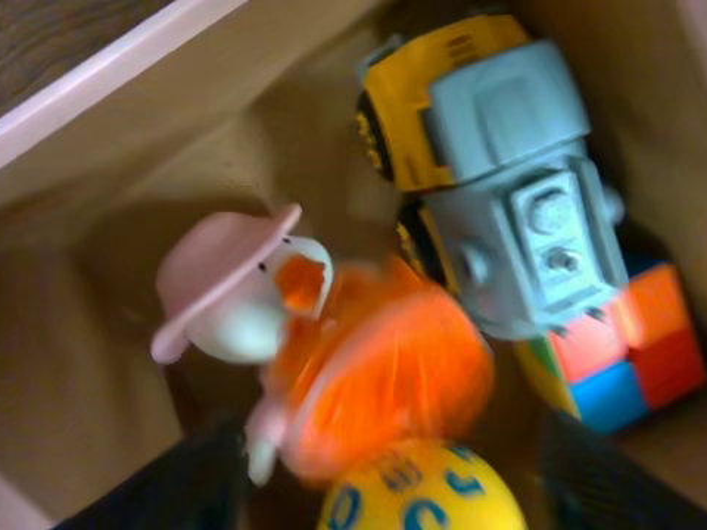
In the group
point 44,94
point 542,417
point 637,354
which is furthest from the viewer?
point 542,417

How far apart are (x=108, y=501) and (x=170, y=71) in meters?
0.08

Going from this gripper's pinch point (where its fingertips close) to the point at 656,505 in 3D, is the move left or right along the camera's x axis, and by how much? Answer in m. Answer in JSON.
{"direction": "right", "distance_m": 0.030}

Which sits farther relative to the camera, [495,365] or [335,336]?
[495,365]

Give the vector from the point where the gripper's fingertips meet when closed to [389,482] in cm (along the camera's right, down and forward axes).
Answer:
(0.3, 2.9, 4.3)

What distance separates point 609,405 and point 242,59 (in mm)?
163

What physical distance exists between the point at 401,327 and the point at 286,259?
4.4 cm

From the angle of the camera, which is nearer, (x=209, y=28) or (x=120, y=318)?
(x=209, y=28)

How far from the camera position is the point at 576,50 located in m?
0.14

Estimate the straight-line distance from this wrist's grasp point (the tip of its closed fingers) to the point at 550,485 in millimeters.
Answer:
32

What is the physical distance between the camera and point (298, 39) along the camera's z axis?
14.6cm

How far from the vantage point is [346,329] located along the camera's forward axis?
0.474ft

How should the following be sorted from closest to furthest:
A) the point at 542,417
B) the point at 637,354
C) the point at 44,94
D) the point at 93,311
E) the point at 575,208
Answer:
the point at 44,94
the point at 575,208
the point at 637,354
the point at 93,311
the point at 542,417

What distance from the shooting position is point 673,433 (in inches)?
6.32

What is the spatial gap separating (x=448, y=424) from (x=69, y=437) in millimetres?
107

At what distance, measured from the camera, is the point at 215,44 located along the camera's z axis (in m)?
0.11

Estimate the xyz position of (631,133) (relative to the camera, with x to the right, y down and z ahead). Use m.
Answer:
(0.083, -0.040, 0.136)

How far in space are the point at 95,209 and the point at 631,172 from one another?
0.19m

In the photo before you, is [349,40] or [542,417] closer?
[349,40]

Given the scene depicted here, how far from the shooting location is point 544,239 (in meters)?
0.13

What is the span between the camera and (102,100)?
95mm

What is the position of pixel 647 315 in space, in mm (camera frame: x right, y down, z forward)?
(101, 18, 156)

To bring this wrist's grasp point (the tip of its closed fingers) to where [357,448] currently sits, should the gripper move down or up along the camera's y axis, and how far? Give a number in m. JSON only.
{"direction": "down", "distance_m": 0.023}

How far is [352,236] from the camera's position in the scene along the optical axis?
0.644ft

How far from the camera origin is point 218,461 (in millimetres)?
86

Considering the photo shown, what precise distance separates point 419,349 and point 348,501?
0.159ft

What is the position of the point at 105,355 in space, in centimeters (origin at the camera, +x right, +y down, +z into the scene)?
(-8.4, 3.1, 17.0)
